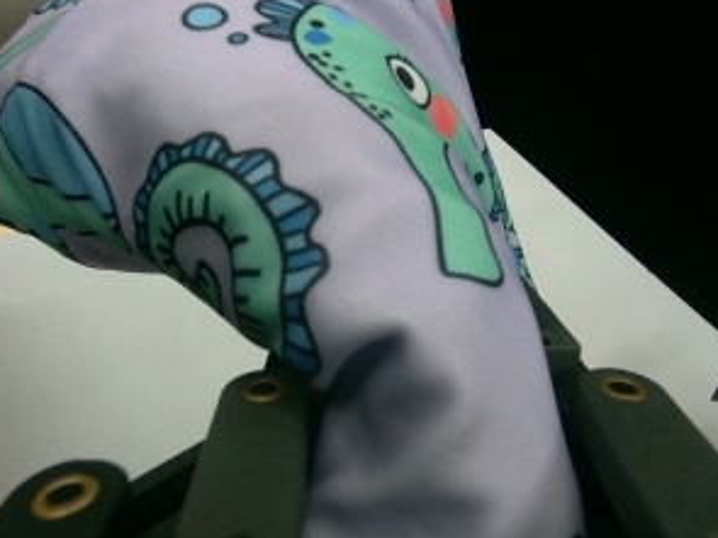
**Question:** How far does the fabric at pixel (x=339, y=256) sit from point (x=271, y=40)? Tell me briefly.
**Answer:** Around 0.034 metres.

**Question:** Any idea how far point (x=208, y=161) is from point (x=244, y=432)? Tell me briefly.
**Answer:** About 0.036 metres, straight-line.

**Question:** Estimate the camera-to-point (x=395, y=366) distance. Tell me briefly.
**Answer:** That's 0.065 metres.

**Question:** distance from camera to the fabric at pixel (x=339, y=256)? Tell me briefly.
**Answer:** Its depth is about 0.067 metres.

